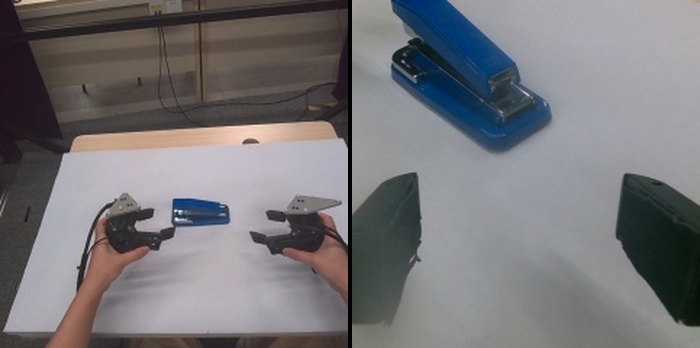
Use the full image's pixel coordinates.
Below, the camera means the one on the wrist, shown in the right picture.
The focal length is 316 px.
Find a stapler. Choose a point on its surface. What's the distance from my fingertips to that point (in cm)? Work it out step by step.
Where the fingertips would meet: pixel (515, 191), depth ~ 11.2 cm
Stapler: pixel (470, 73), depth ~ 18.1 cm
Forward = object depth - fingertip depth = 18.1 - 11.2 = 6.9 cm
Right of the fingertips ~ -2.1 cm
Down from the fingertips ~ -6.4 cm
Straight-line distance = sqrt(forward**2 + right**2 + down**2) = sqrt(6.9**2 + (-2.1)**2 + (-6.4)**2) = 9.6 cm
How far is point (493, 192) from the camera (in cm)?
16.5
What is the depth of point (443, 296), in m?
0.13
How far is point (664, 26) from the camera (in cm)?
26.6
